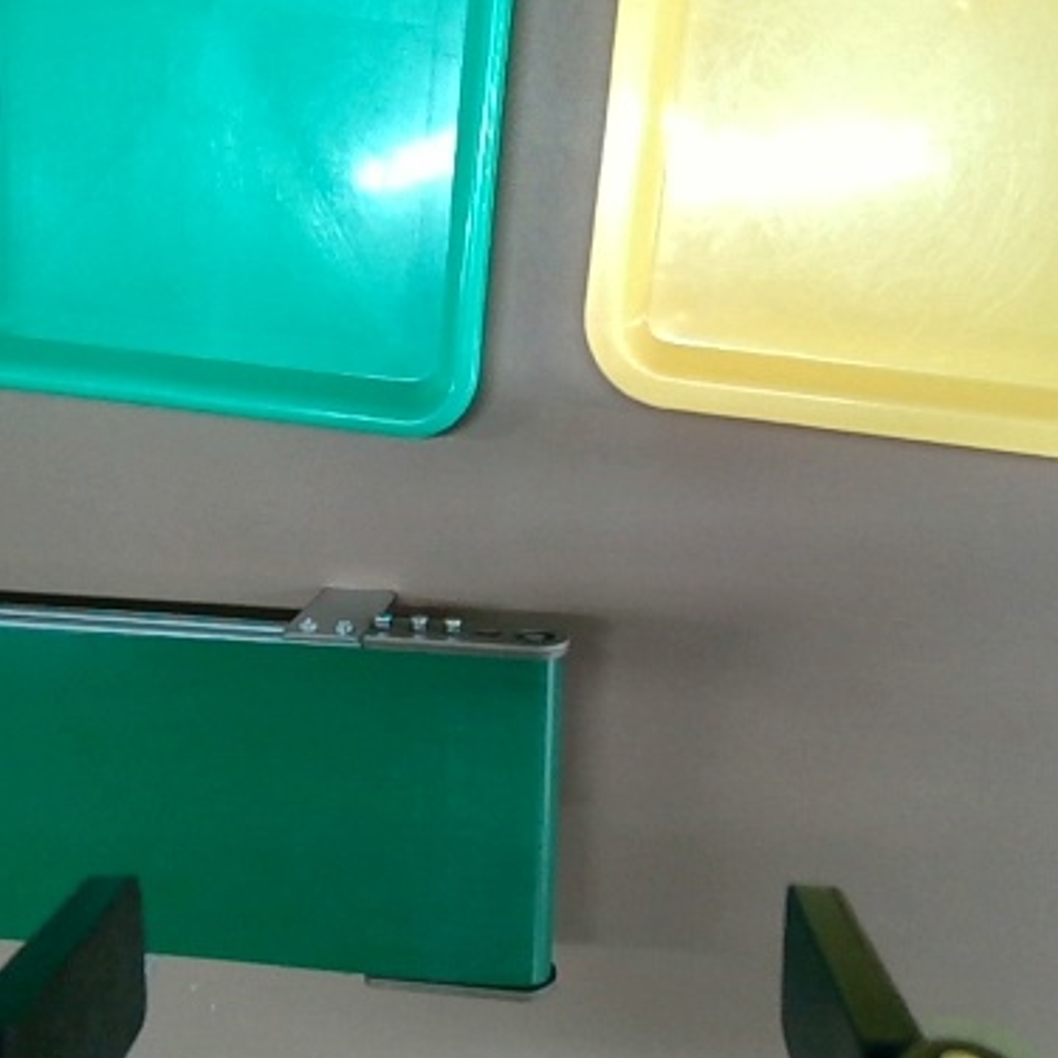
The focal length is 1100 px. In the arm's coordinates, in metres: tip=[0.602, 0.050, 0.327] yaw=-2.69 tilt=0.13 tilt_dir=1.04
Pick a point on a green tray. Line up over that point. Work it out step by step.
Green tray: pixel (210, 55)
Spot straight below the gripper: (596, 506)
Offset right in the image ≈ -0.162 m
Offset up in the image ≈ 0.194 m
Image right, in the arm's axes = (cos(yaw), sin(yaw)) = (cos(-2.69), sin(-2.69)) = (-0.900, -0.436)
Image up, in the arm's axes = (-sin(yaw), cos(yaw)) = (0.436, -0.900)
Move = offset right · image right + offset up · image up = -0.162 · (-0.900, -0.436) + 0.194 · (0.436, -0.900) = (0.230, -0.104) m
Target = tip + move = (0.602, 0.050) + (0.230, -0.104) = (0.832, -0.054) m
Distance to move = √(0.230² + (-0.104)²) = 0.252 m
Lined up before the move (within 0.02 m)? 0.252 ≥ 0.02, so no
